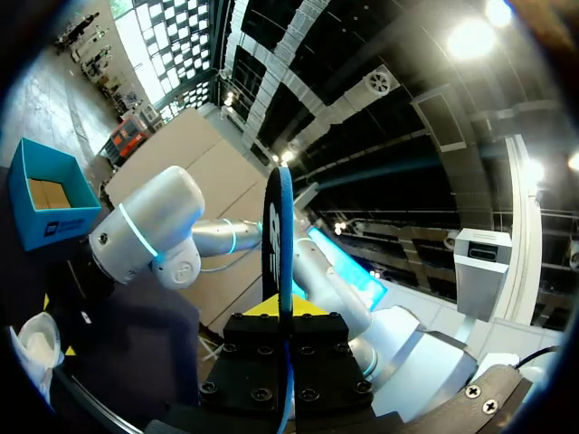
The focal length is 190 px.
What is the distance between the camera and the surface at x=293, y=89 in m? about 4.64 m
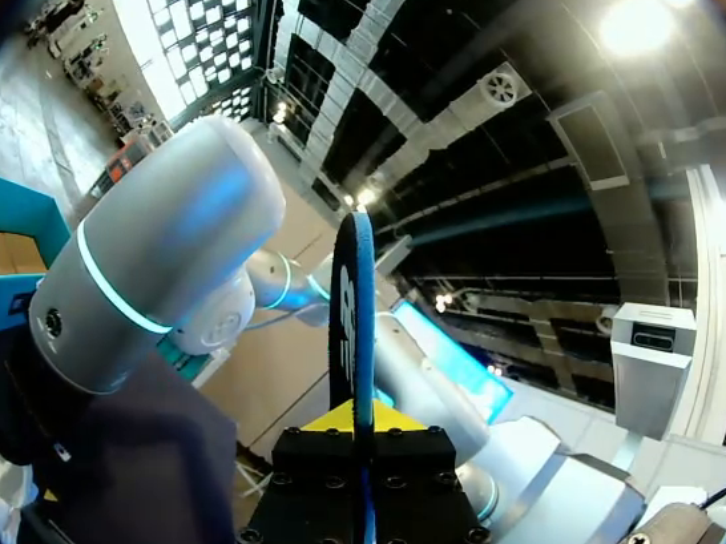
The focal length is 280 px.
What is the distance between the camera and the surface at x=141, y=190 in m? about 0.11 m
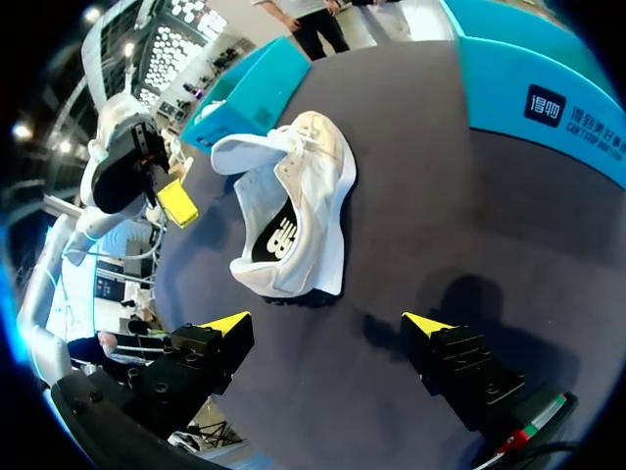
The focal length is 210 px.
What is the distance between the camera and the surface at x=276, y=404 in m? about 0.24 m
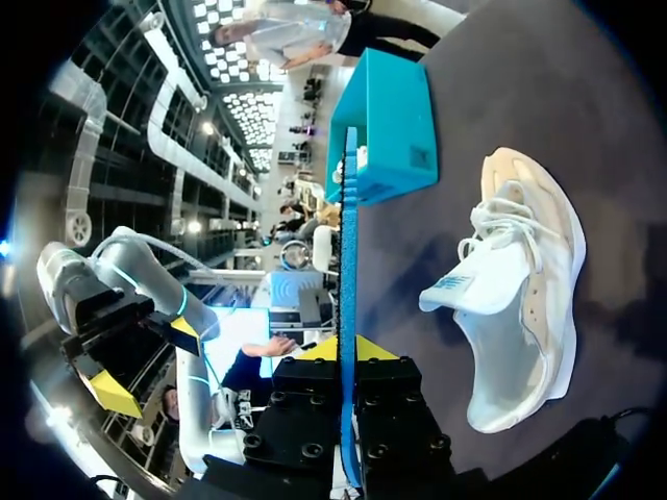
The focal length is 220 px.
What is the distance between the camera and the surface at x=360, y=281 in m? about 0.78 m
